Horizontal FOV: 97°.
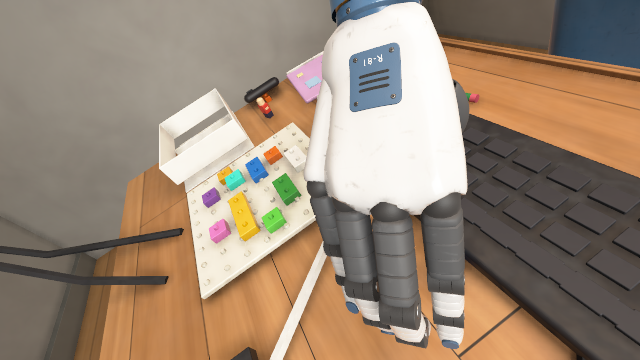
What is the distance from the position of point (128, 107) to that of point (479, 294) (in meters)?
1.973

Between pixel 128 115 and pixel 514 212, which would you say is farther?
pixel 128 115

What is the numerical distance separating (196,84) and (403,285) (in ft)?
6.292

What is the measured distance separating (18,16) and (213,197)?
1.601 metres

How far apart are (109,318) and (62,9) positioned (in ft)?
5.297

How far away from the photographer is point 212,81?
1808 millimetres

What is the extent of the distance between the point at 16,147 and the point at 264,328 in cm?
200.3

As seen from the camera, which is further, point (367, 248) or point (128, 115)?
point (128, 115)

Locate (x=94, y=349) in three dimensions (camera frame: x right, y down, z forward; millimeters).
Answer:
(-1182, 888, 1494)

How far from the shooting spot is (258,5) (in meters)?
1.708

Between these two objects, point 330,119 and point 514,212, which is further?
point 514,212

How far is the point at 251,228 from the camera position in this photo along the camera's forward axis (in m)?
0.469

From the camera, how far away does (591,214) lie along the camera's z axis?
289mm

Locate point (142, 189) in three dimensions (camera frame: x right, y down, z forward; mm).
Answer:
(-502, 27, 807)

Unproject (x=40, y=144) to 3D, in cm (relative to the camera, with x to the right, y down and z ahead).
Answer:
(-156.0, -19.8, 159.1)

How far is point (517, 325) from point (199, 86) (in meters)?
1.929

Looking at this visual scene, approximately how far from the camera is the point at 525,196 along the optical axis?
0.333 meters

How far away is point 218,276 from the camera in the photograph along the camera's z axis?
1.475 ft

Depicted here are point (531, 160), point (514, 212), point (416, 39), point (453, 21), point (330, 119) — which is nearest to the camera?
point (416, 39)

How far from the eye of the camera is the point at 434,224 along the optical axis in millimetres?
167

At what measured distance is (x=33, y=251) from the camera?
63.7cm

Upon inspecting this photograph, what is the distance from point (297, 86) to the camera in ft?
2.719

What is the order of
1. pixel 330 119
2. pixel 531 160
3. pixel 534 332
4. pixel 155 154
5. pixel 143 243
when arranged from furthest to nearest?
pixel 155 154
pixel 143 243
pixel 531 160
pixel 534 332
pixel 330 119
